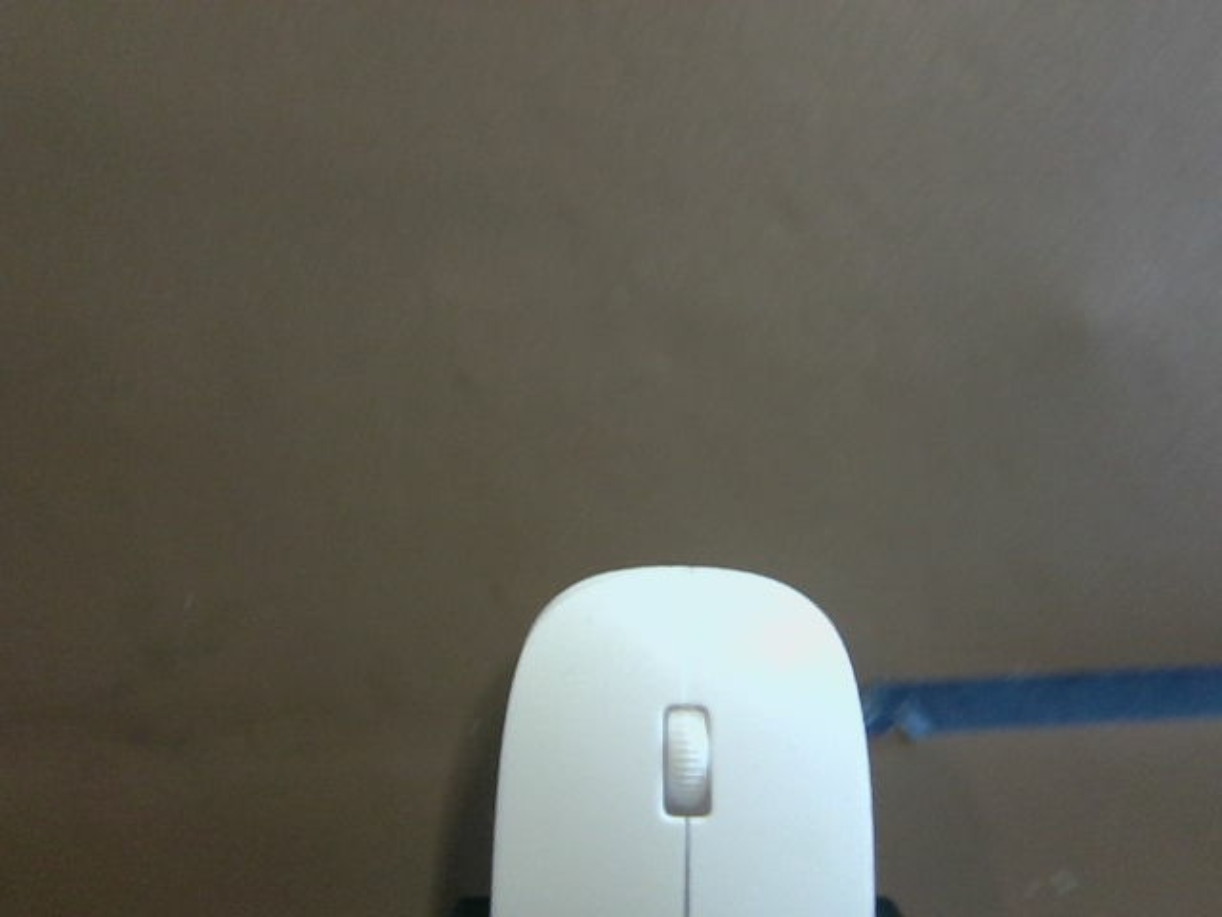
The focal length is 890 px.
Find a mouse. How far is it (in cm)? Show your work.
Position in the image: (682, 765)
Opposite edges: (503, 741), (865, 741)
Size in the image = 865 - 503 = 362 px
Actual size: about 5.1 cm
Depth = focal length * actual size / size in the image = 890 * 5.1 / 362 = 12.5 cm
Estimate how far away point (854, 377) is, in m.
0.164
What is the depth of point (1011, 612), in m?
0.165
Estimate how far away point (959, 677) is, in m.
0.164
